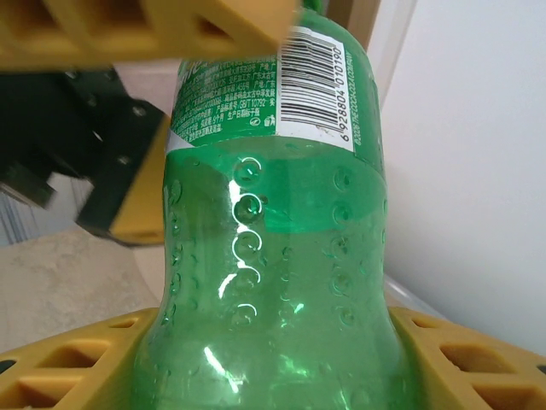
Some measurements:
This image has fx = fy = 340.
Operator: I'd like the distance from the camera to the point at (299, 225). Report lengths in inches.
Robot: around 2.5 in
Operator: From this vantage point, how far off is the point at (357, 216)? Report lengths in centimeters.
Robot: around 6.9 cm
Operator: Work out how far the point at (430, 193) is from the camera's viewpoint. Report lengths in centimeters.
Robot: around 57.7 cm
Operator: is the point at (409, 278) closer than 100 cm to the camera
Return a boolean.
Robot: true
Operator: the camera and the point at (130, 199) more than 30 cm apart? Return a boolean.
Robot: false
